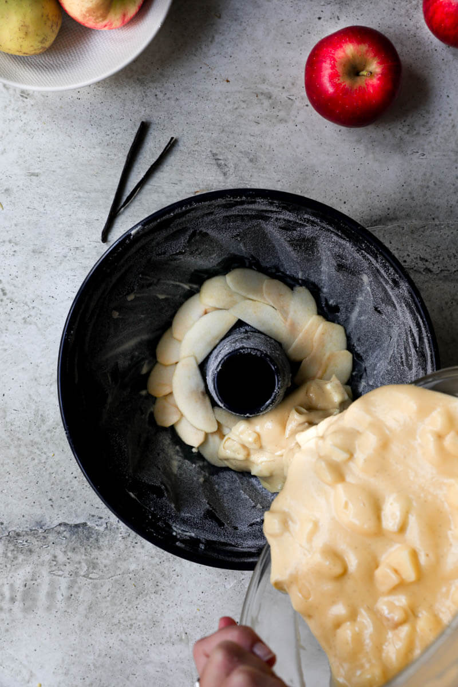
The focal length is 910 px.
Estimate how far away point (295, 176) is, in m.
0.71
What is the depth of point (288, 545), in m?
0.51
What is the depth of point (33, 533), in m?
0.72
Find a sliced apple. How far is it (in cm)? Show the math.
Location: (193, 395)
Edge pixels: (181, 360), (206, 431)
Size in the image = √((206 - 181)² + (431 - 360)²) = 75 px
Actual size ≈ 5.6 cm
Depth = focal length × actual size / size in the image = 910 × 5.6 / 75 = 67.9 cm
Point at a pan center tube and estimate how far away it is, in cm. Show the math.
Location: (248, 373)
Edge pixels: (245, 417), (249, 329)
Size in the image = √((249 - 245)² + (417 - 329)²) = 88 px
Actual size ≈ 6.3 cm
Depth = focal length × actual size / size in the image = 910 × 6.3 / 88 = 65.1 cm
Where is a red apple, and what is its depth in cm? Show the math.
Location: (353, 75)
Edge pixels: (329, 119), (377, 31)
Size in the image = √((377 - 329)² + (119 - 31)²) = 100 px
Actual size ≈ 7.4 cm
Depth = focal length × actual size / size in the image = 910 × 7.4 / 100 = 67.3 cm
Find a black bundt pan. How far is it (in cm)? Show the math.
Location: (151, 304)
Edge pixels: (94, 488), (341, 213)
Size in the image = √((341 - 94)² + (488 - 213)²) = 370 px
Actual size ≈ 26.1 cm
Depth = focal length × actual size / size in the image = 910 × 26.1 / 370 = 64.2 cm
